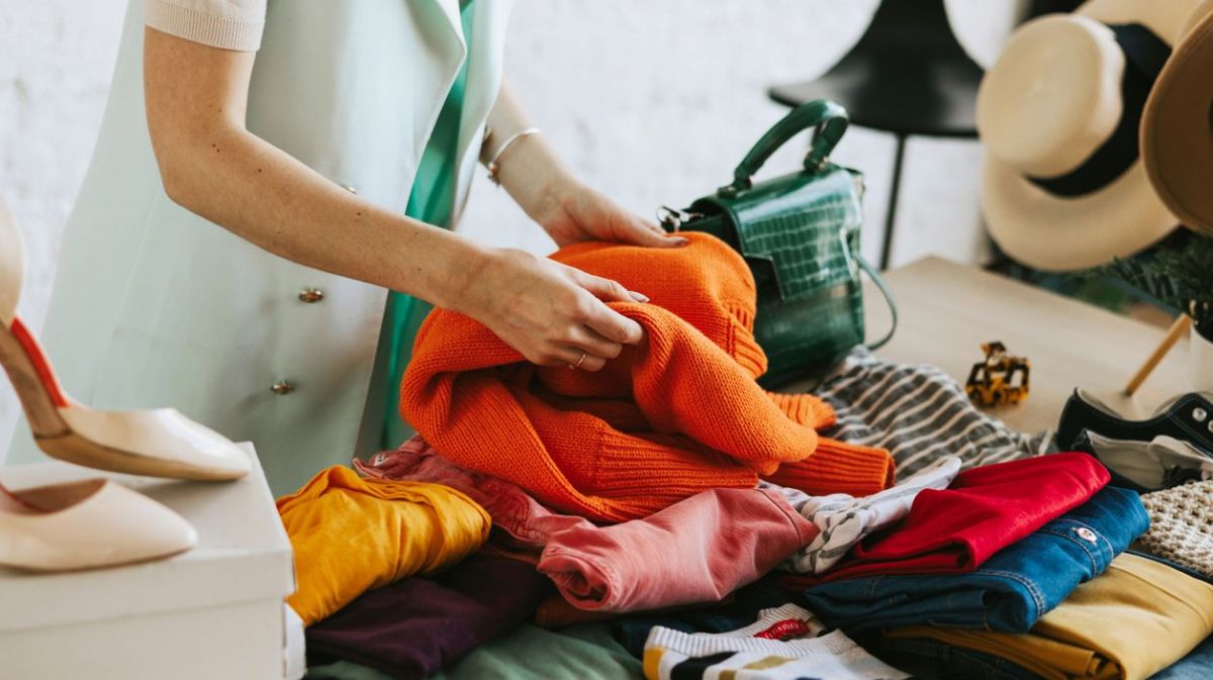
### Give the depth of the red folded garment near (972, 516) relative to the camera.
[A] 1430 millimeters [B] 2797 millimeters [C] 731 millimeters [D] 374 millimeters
A

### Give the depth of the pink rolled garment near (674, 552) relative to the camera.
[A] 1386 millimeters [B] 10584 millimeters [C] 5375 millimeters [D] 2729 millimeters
A

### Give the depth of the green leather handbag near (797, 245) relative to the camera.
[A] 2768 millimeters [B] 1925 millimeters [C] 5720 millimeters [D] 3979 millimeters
B

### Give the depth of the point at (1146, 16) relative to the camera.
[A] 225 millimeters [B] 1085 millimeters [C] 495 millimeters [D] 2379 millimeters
D

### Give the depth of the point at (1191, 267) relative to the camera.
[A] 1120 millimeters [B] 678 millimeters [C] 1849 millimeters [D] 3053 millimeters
C

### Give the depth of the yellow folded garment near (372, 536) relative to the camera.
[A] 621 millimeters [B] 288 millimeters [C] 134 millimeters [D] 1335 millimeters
D

